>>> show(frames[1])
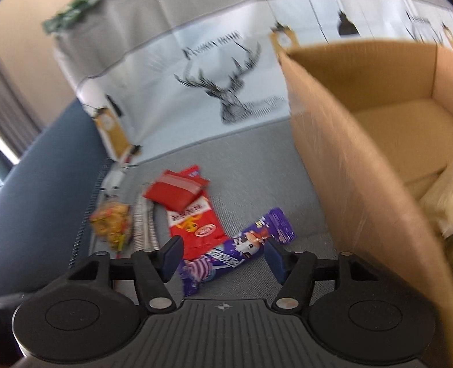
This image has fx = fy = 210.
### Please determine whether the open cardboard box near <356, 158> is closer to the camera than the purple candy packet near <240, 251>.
yes

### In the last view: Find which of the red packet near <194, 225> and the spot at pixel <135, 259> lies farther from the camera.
the red packet near <194, 225>

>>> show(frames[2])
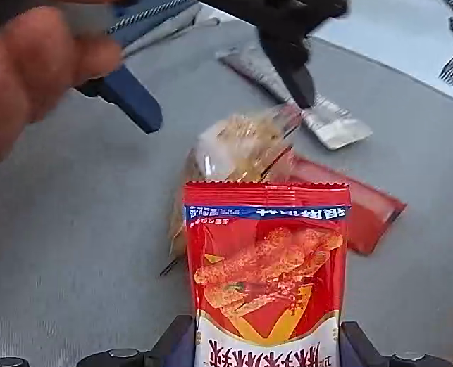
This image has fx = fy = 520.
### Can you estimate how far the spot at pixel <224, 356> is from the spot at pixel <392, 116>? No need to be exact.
34 cm

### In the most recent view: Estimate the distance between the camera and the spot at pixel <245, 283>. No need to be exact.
12 cm

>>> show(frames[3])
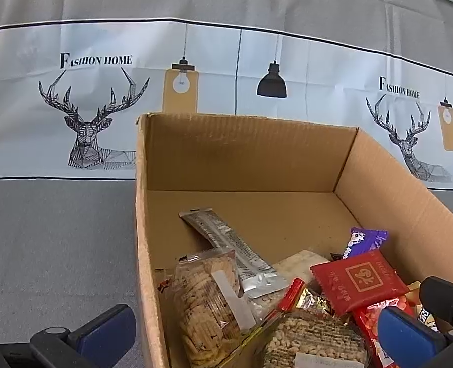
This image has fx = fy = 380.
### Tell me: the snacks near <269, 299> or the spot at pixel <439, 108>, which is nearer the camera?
the snacks near <269, 299>

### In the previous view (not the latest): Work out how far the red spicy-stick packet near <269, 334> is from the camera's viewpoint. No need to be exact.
12 cm

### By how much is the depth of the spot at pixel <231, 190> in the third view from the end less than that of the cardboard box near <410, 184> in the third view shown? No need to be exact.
11 cm

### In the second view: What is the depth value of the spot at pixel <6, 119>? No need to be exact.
12 cm

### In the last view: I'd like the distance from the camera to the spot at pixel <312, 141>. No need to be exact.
47 cm

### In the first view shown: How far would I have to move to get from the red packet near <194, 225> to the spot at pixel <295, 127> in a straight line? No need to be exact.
17 cm

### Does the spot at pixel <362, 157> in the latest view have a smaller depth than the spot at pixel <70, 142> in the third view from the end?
no

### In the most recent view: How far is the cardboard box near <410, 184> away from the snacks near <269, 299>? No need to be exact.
21 cm

